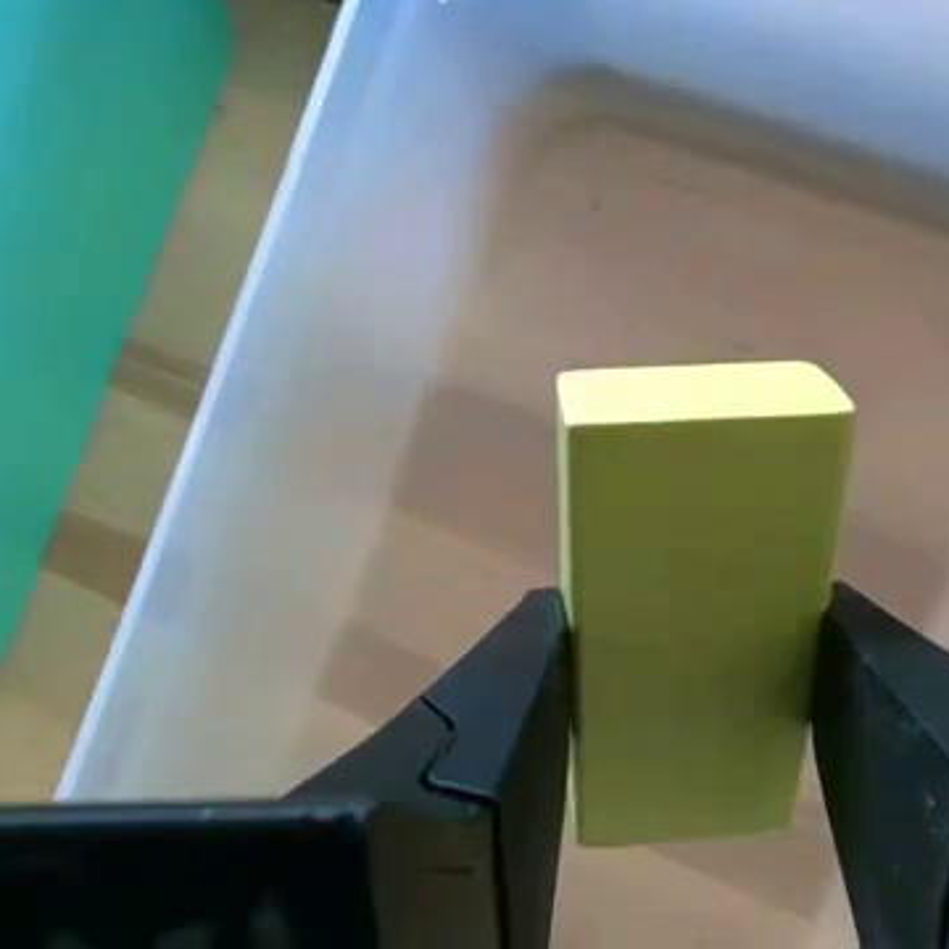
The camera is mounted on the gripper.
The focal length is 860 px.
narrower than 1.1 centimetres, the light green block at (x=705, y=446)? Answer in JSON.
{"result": false}
